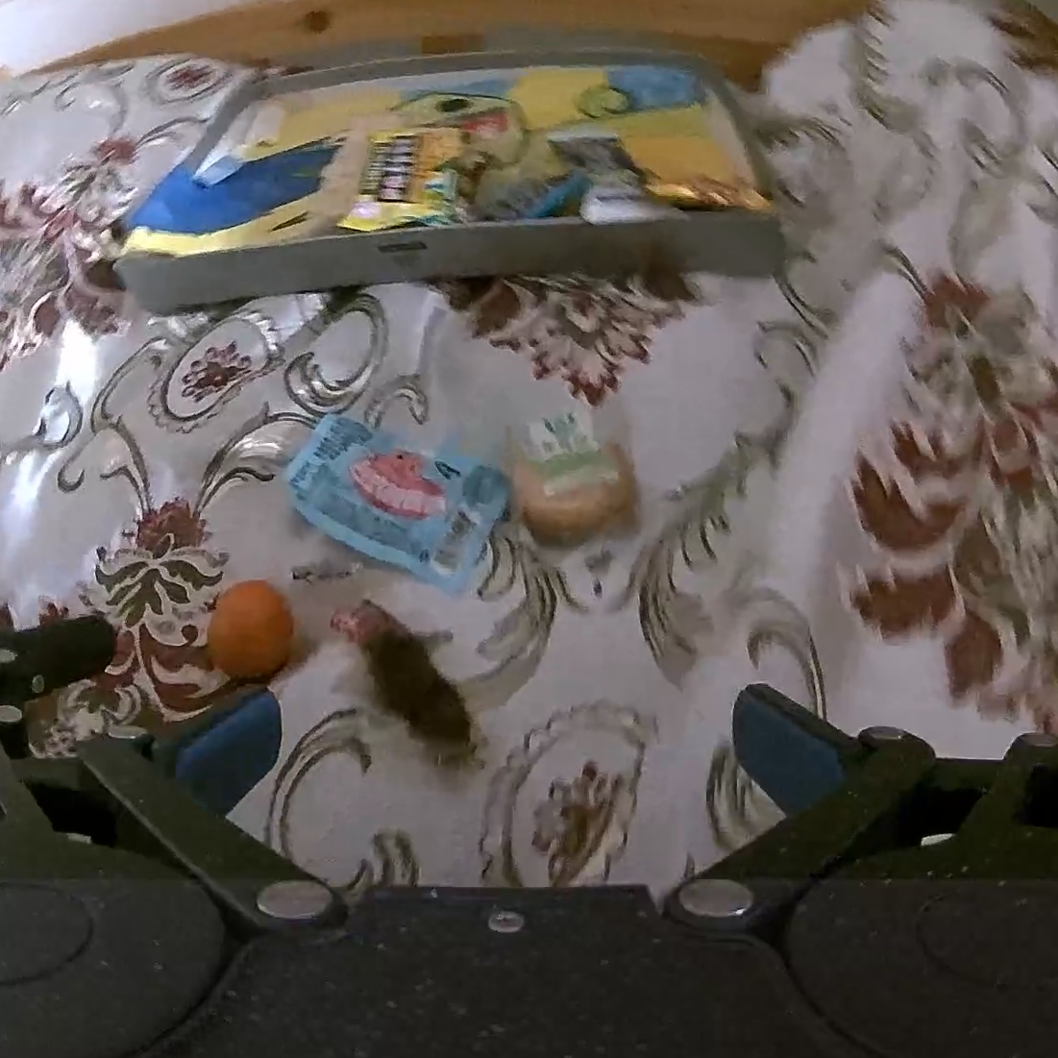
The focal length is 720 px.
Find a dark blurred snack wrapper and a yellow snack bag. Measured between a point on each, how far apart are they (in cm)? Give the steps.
Dark blurred snack wrapper: at (417, 683), depth ≈ 23.2 cm
Yellow snack bag: at (402, 179), depth ≈ 33.8 cm
Offset across the image ≈ 23.0 cm
Depth offset = 33.8 - 23.2 = 10.6 cm
Straight-line distance = sqrt(offset across the image^2 + depth offset^2) = sqrt(23.0^2 + 10.6^2) = 25.3 cm
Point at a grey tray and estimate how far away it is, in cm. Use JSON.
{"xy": [461, 257], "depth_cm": 33.0}
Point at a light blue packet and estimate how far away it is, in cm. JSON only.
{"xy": [399, 496], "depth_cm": 29.5}
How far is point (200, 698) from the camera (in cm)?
25.1
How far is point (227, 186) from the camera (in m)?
0.418
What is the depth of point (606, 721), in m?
0.223
